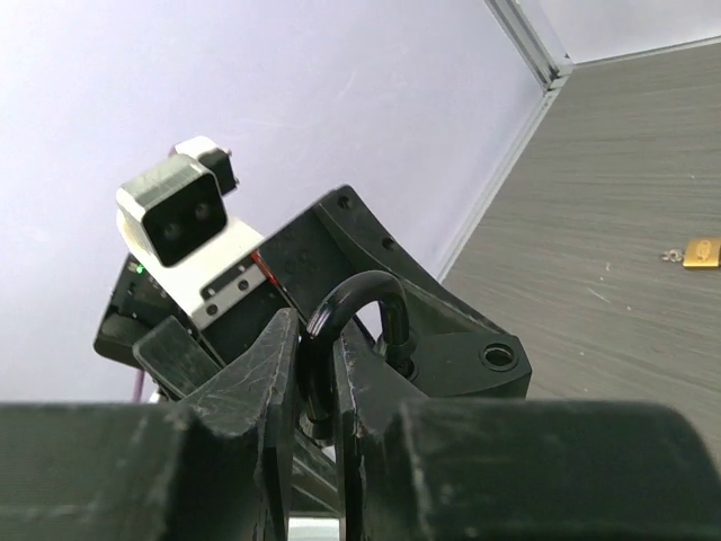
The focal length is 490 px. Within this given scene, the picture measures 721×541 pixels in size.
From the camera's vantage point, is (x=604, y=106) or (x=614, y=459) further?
(x=604, y=106)

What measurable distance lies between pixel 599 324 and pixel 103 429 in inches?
24.96

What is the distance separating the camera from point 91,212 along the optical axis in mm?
581

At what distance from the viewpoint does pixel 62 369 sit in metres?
0.593

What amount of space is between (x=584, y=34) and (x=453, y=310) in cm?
81.2

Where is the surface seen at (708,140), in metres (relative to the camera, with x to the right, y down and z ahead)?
(0.426, -0.160, 0.627)

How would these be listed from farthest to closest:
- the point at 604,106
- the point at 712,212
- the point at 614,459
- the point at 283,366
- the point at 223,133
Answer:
the point at 604,106, the point at 223,133, the point at 712,212, the point at 283,366, the point at 614,459

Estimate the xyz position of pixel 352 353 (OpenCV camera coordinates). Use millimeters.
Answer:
(-2, 19, 110)

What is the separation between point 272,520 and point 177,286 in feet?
0.574

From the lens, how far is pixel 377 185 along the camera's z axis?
2.640ft

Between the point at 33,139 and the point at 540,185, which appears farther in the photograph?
the point at 540,185

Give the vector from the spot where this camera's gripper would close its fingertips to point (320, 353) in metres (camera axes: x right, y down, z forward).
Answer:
(0.004, 0.004, -0.024)

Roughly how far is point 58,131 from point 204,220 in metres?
0.444

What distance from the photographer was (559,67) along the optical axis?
0.926m

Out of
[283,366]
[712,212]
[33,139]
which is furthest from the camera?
[712,212]

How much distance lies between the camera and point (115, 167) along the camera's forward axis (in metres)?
0.587

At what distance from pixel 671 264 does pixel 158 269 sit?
56.4 cm

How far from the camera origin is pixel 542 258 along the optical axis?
69.9cm

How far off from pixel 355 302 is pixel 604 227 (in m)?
0.624

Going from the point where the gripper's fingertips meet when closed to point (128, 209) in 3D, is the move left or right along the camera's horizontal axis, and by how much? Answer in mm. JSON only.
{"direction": "left", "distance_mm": 88}

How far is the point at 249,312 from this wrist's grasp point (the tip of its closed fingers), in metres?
0.102

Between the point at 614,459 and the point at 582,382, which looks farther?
the point at 582,382

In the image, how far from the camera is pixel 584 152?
2.486 feet

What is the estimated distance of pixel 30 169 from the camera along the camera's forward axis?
0.538 metres

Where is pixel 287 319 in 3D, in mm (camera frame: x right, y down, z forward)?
(-21, 14, 139)

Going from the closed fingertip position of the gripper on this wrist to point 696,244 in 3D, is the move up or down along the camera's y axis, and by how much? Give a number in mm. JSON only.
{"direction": "up", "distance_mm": 46}

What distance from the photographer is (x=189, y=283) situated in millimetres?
235
